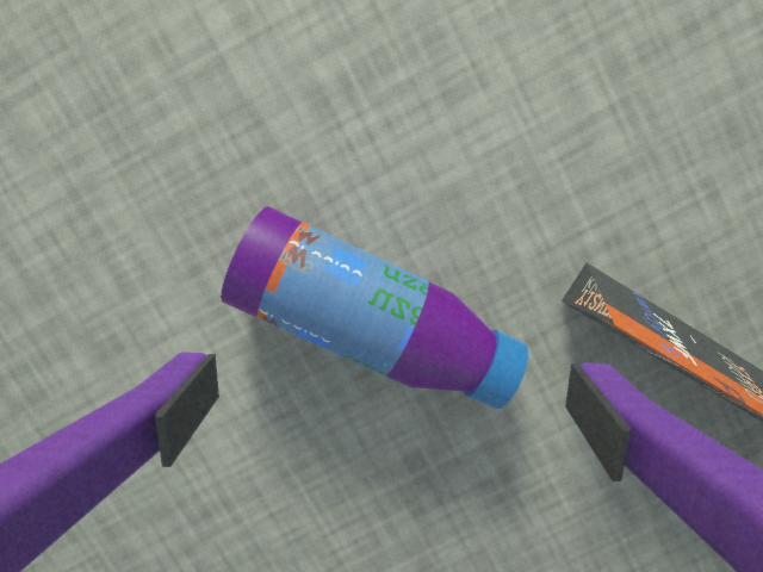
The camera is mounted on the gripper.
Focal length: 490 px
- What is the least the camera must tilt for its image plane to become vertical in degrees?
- 82 degrees
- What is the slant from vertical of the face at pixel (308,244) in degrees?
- 42 degrees
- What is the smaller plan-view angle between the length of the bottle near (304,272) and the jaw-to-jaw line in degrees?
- 24 degrees
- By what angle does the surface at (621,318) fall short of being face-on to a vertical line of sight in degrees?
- 68 degrees
